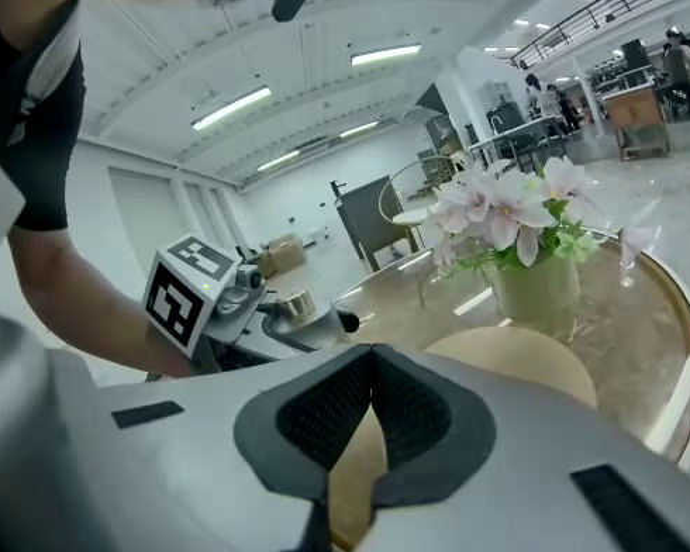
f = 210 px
Distance (pixel (279, 202), pixel (344, 106)) (meters) ... 2.83
viewer distance to pixel (303, 145) (meters) ... 4.75
pixel (456, 230) z-depth (meters) ... 0.18
